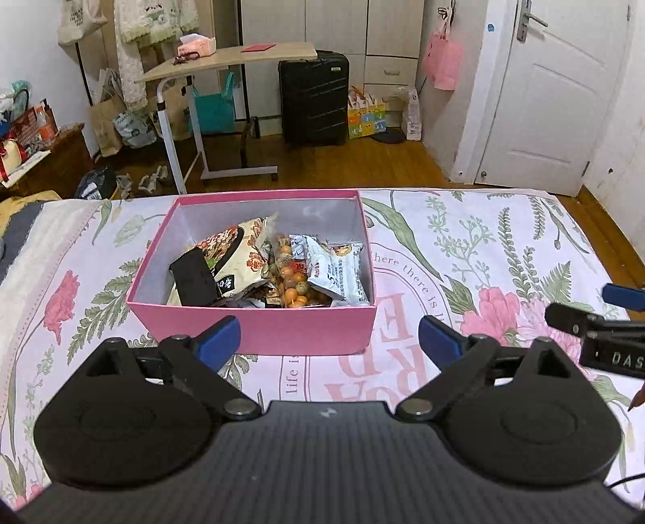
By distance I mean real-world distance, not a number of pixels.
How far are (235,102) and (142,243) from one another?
128.9 centimetres

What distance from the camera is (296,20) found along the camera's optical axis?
1270 millimetres

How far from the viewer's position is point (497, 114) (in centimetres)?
115.3

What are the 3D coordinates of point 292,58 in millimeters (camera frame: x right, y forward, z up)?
(-98, 757, 561)

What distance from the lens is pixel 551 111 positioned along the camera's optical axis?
42.82 inches

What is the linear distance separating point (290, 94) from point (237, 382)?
1.431 m

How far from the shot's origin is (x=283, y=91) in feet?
4.563

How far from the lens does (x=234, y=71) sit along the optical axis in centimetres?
137.8

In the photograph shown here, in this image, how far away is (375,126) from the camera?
1.734m

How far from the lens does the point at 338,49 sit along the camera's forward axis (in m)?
1.438

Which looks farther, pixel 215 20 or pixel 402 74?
pixel 402 74

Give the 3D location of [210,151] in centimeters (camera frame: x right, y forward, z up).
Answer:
(-60.0, 143.9, 51.1)

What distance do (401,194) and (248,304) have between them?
1.330ft

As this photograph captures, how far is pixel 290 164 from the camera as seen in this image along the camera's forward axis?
152.6 cm

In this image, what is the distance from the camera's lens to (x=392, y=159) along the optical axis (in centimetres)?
159.6

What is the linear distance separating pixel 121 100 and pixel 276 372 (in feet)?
5.518

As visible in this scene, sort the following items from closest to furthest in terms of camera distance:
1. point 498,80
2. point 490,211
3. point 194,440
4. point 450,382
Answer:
point 194,440, point 450,382, point 490,211, point 498,80

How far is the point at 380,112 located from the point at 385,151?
0.280 m

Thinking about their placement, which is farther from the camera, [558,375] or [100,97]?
[100,97]

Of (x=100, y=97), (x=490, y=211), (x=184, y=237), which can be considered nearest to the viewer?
(x=184, y=237)

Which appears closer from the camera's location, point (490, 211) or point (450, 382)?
point (450, 382)

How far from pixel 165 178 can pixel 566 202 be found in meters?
2.314

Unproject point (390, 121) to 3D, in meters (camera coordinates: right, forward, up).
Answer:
(0.417, 1.794, 0.822)
